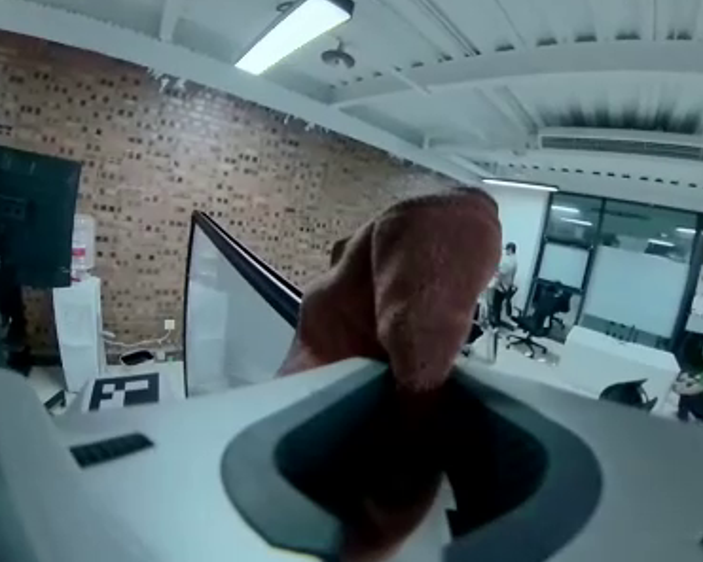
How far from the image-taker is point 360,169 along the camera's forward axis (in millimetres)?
3235

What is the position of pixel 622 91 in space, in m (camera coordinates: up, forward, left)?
(1.210, 1.122, -1.816)

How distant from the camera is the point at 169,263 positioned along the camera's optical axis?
7.904 ft

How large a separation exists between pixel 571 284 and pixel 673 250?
1.772 metres

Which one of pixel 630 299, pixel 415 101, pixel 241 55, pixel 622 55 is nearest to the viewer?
pixel 622 55

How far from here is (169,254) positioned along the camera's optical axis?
2.382 meters

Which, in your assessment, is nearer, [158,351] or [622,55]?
[622,55]

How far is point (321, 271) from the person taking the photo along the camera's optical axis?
3.405 meters

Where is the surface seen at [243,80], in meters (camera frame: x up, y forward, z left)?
(1.693, 2.134, 1.036)

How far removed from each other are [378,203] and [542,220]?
9.737 feet

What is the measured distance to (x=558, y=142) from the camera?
1.807 meters

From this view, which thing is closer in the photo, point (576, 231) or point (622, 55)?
point (622, 55)

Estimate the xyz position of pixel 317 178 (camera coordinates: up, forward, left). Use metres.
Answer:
(1.064, 2.947, 0.386)

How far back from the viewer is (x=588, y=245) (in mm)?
3740

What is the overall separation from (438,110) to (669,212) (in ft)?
13.096

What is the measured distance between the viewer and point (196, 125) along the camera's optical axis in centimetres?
209.1

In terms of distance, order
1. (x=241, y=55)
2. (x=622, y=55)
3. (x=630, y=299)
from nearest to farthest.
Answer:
(x=622, y=55), (x=241, y=55), (x=630, y=299)

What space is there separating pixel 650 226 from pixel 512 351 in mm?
2966

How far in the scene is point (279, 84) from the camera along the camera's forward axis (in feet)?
7.607

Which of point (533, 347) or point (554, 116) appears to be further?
point (533, 347)

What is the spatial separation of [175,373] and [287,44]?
273.1cm

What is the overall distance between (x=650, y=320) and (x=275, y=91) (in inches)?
234.31

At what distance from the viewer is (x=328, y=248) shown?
11.019 ft
